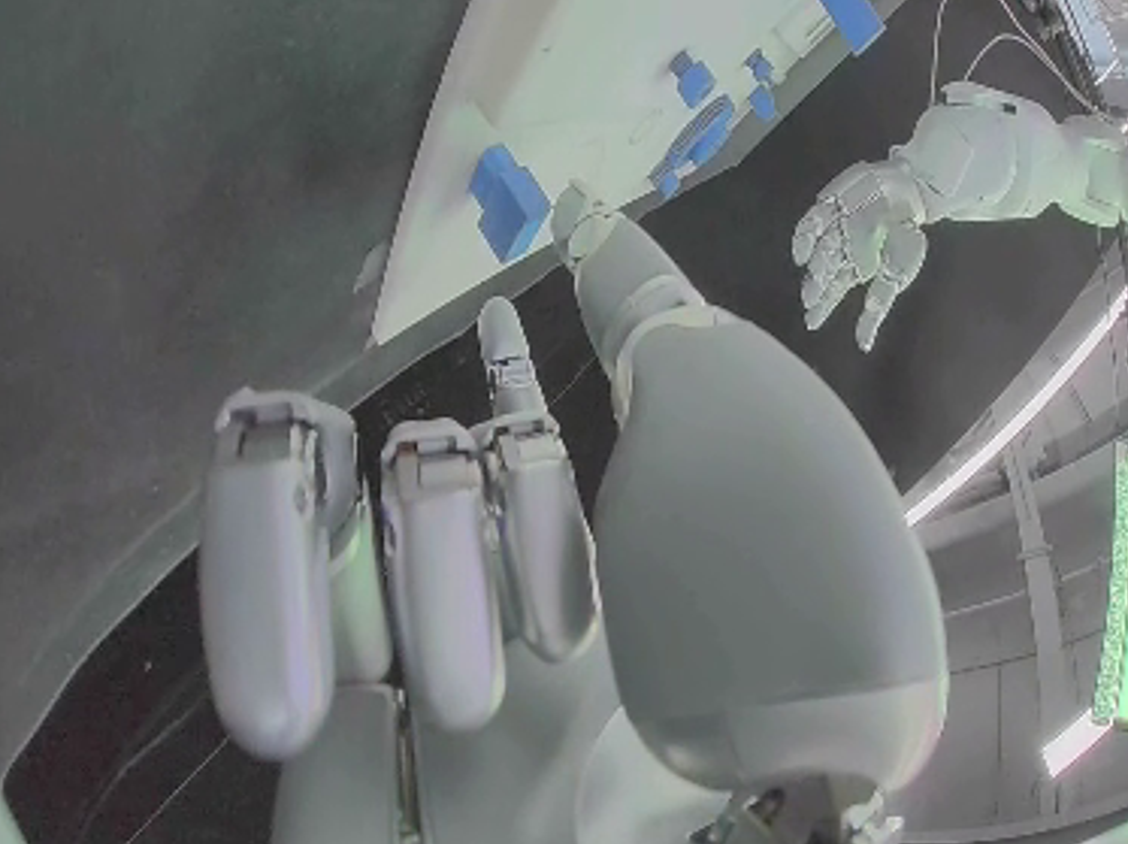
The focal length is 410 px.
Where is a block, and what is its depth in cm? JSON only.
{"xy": [512, 204], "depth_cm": 11.3}
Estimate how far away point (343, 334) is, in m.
0.140
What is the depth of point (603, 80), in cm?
10.8
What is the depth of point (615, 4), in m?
0.078
